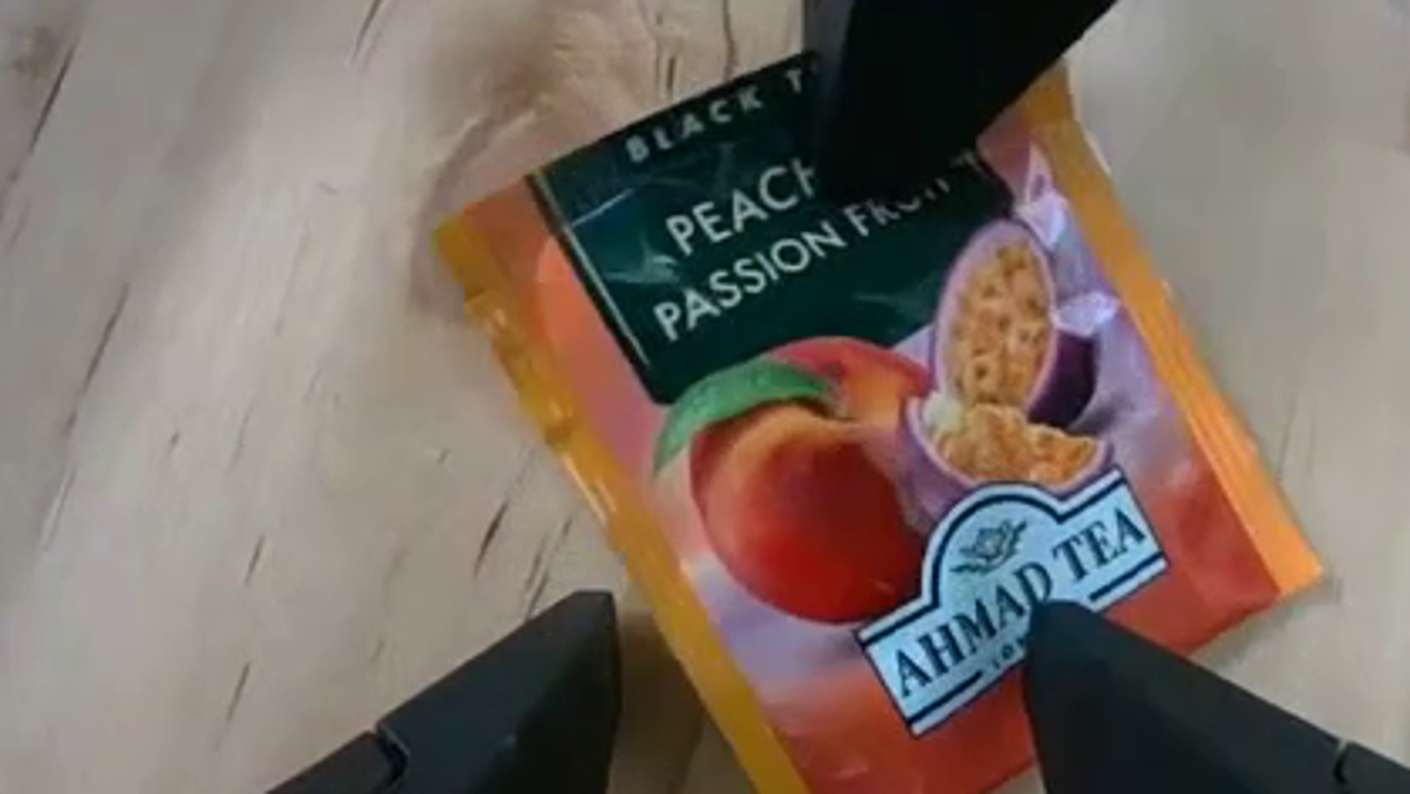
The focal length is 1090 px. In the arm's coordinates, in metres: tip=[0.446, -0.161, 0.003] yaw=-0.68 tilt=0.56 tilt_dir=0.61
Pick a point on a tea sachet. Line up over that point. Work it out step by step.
Tea sachet: at (886, 476)
Where the gripper would land: (842, 657)
Gap right in the picture ≈ 0.000 m
Gap up in the picture ≈ 0.016 m
Picture right, in the arm's axes = (cos(yaw), sin(yaw)) = (cos(-0.68), sin(-0.68)) = (0.778, -0.629)
Picture up, in the arm's axes = (-sin(yaw), cos(yaw)) = (0.629, 0.778)
Move = gap right × picture right + gap up × picture up = 0.000 × (0.778, -0.629) + 0.016 × (0.629, 0.778) = (0.010, 0.012) m
Target = tip + move = (0.446, -0.161) + (0.010, 0.012) = (0.456, -0.149) m
Length of the move = √(0.010² + 0.012²) = 0.016 m
Lined up to begin with (within 0.02 m)? 0.016 < 0.02, so yes
